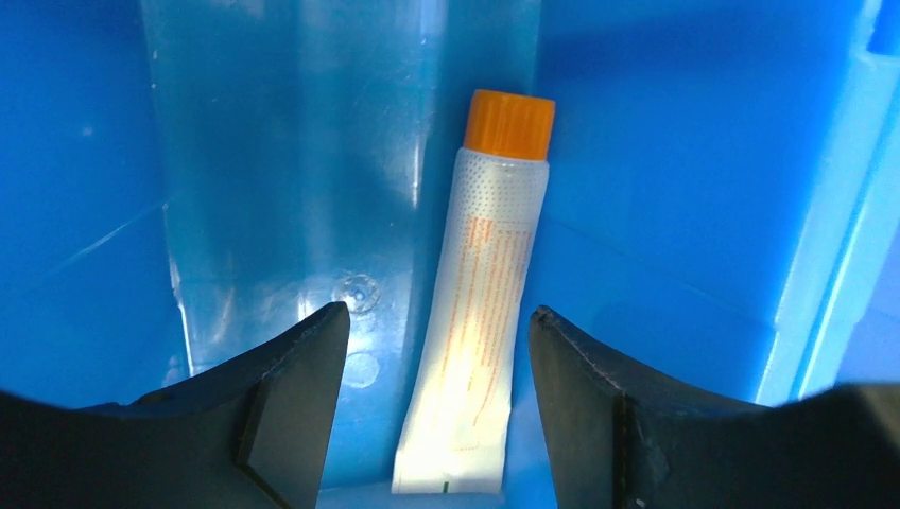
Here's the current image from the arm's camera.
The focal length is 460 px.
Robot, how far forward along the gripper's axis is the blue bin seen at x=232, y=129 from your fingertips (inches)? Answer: 1.8 inches from the fingertips.
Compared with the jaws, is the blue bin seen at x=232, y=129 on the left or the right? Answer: Left, that's it.
